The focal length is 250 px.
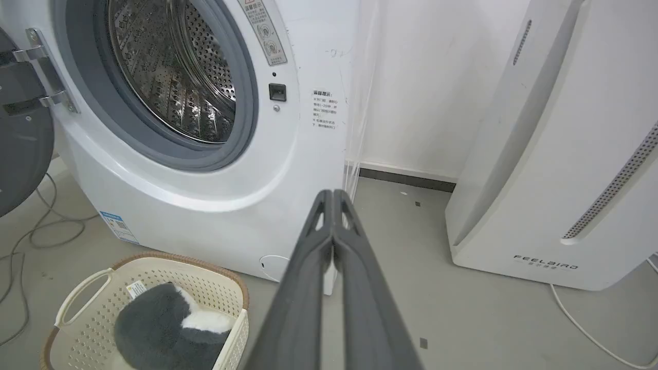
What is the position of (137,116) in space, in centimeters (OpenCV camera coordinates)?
(-38.1, -13.2, 49.7)

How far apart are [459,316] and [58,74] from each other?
927 millimetres

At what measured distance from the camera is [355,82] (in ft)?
0.998

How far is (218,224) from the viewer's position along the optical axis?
0.510 m

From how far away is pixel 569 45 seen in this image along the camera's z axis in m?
0.351

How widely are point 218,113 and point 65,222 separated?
645 mm

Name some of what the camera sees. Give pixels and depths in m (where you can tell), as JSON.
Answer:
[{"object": "plush toy", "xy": [164, 328], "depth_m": 0.423}, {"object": "basket", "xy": [81, 293]}]

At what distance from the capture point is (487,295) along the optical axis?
24.27 inches

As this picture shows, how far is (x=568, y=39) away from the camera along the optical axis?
13.96 inches

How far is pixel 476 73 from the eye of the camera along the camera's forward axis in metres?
0.684

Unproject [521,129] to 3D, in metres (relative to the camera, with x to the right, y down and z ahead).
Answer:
(0.353, -0.097, 0.454)

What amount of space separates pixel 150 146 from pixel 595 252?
936mm

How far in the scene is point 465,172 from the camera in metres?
0.677

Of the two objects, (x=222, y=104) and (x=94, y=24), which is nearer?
(x=94, y=24)

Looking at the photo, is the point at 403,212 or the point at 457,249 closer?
the point at 457,249

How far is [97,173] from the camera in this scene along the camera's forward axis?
51.2 centimetres

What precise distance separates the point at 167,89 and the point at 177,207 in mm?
271

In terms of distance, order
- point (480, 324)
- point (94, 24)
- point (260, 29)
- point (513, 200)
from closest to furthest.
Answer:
point (260, 29) < point (94, 24) < point (513, 200) < point (480, 324)
